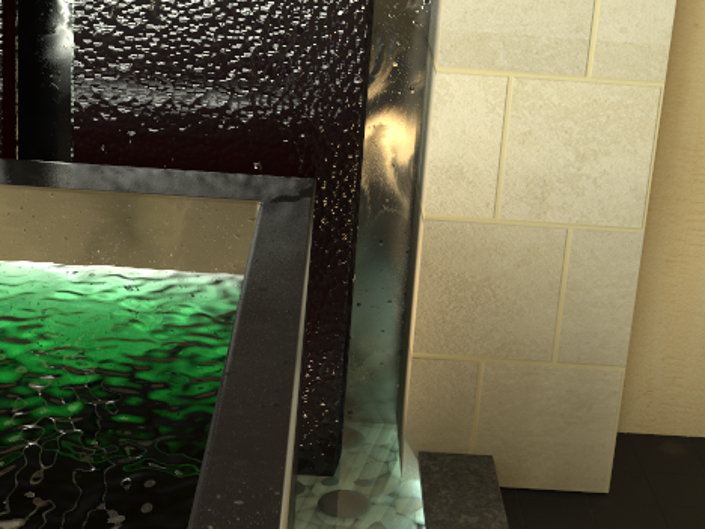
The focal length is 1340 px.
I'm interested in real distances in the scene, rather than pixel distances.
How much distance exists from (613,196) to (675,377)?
68 cm

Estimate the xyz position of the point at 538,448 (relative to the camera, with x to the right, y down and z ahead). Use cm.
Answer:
(41, 40, 293)

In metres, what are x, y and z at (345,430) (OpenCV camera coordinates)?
(-0.02, 0.39, 3.16)

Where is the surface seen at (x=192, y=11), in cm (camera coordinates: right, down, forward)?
(-32, -50, 264)

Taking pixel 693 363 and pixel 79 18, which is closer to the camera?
pixel 79 18

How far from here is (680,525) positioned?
9.40 ft

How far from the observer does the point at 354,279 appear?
3.12m

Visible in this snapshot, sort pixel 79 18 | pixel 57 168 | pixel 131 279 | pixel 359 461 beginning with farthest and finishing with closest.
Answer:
pixel 359 461 → pixel 79 18 → pixel 57 168 → pixel 131 279

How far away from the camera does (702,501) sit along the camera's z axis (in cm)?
297

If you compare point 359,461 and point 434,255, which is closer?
point 434,255

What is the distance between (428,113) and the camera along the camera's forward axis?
2809 millimetres

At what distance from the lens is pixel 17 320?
2018 mm

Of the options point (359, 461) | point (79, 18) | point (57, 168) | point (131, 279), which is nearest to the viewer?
point (131, 279)

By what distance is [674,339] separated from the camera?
320 centimetres

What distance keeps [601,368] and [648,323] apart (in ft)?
1.21

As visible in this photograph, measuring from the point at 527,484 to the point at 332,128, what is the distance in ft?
2.97

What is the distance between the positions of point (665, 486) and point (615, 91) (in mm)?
935

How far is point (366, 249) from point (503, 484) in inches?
24.3

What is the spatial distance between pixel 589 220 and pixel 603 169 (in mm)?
112

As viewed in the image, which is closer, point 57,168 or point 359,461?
point 57,168

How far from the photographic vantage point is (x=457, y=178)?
273 cm

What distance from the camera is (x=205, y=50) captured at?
8.74 feet

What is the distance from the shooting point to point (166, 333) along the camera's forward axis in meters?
2.01
